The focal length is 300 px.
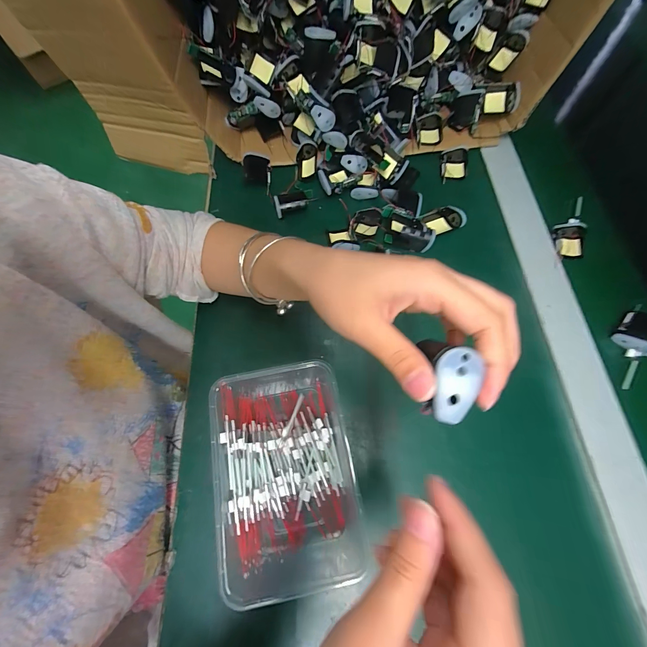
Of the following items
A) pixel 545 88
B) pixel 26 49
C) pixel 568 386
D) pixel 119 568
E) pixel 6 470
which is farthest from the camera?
pixel 26 49

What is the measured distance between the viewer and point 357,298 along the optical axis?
0.516ft

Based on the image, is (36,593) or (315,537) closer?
(36,593)

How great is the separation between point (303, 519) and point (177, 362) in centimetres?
23.4

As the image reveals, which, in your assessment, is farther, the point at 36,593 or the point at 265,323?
the point at 265,323

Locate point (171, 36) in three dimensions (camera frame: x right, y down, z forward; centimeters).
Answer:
(-16.9, -31.9, 33.6)

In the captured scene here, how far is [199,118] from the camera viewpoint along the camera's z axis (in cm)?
35.7

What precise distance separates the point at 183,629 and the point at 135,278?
0.932 feet

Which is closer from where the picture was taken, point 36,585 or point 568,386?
point 36,585

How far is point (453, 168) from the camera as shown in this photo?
16.95 inches

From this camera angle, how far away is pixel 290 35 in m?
0.353

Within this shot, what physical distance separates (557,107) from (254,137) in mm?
791

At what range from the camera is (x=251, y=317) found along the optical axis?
1.208 ft

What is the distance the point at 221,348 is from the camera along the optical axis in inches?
13.78

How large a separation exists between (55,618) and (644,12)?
1225 mm

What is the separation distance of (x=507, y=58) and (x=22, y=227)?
566 millimetres

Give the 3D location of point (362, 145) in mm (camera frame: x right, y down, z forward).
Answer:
(49, -226, 383)

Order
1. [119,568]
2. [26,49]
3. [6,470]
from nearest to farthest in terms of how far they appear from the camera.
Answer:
[6,470] → [119,568] → [26,49]

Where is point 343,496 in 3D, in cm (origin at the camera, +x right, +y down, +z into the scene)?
(1.8, 15.9, 27.9)

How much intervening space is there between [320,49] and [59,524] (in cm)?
50.4

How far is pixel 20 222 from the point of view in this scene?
180 mm

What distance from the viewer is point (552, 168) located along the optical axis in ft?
2.480

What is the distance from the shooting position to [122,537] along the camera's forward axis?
217 millimetres
